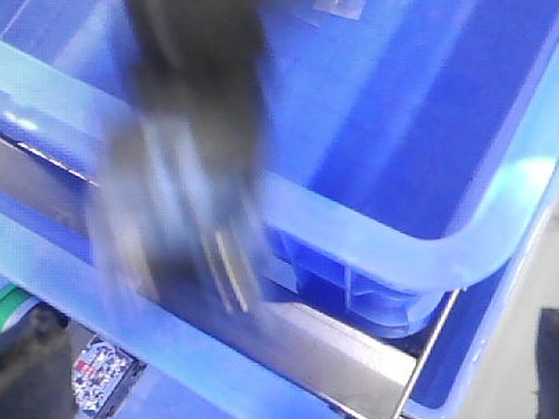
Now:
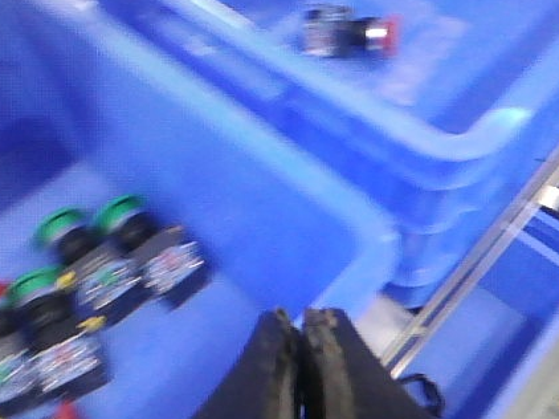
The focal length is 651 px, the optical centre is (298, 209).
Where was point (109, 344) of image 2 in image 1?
out of view
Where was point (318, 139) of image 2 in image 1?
hidden
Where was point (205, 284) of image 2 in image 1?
[145, 368]
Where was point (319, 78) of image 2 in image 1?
hidden
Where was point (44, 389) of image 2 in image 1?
out of view
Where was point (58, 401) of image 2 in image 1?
out of view
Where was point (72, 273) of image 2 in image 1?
out of view
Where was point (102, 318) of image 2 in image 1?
out of view
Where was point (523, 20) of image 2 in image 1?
out of view
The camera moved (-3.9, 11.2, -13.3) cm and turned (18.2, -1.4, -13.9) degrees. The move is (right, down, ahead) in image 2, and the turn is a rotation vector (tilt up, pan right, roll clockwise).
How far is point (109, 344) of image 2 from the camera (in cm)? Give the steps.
Same point in image 1: out of view, so can't triangulate
Depth: about 40.9 cm
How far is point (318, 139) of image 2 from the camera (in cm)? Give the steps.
Same point in image 1: hidden, so can't triangulate
Depth: about 36.3 cm
